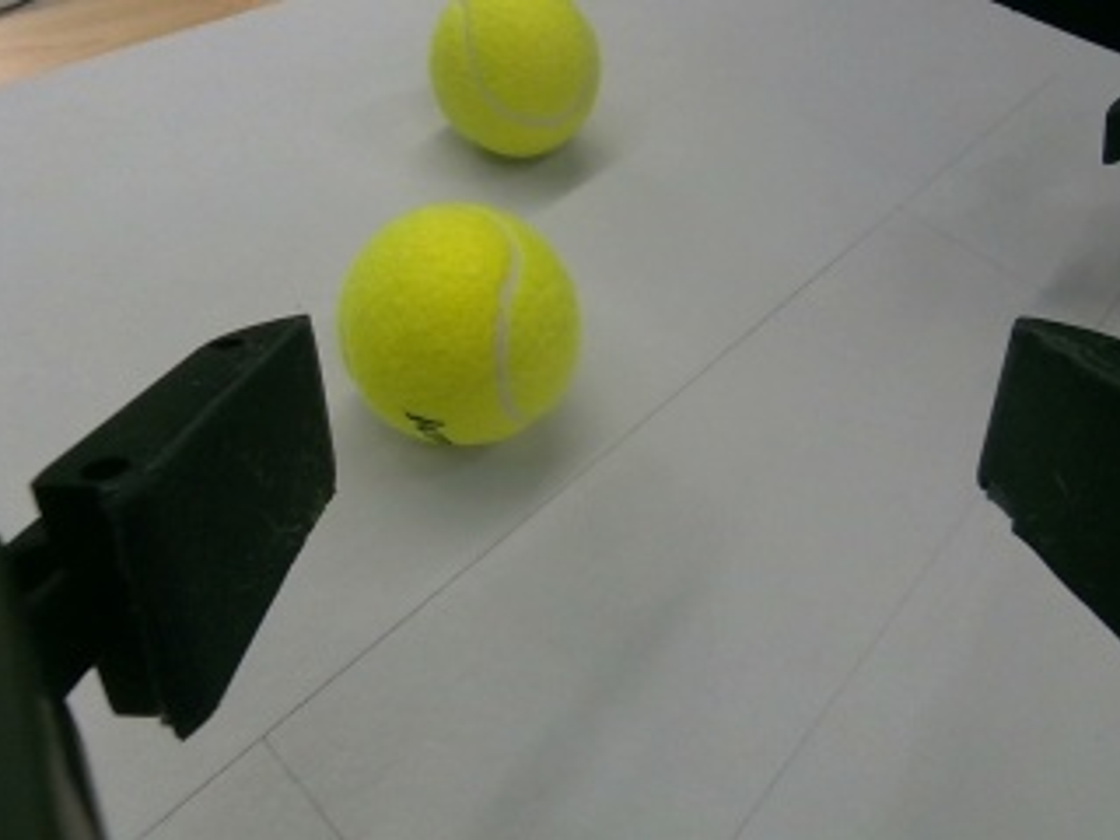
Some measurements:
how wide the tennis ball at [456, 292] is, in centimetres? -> 6.1 centimetres
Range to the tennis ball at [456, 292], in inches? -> 7.2 inches
